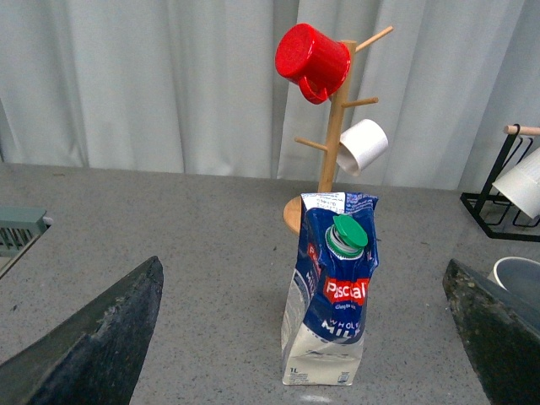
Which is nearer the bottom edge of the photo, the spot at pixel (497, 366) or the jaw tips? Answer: the spot at pixel (497, 366)
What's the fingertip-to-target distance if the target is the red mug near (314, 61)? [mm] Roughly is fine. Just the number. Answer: 351
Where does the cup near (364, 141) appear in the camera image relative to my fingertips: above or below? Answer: above
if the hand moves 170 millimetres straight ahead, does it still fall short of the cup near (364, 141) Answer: yes
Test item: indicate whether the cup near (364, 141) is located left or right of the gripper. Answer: right
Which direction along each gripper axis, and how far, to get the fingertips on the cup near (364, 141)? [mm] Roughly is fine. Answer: right: 136, then down: 102, then forward: 416
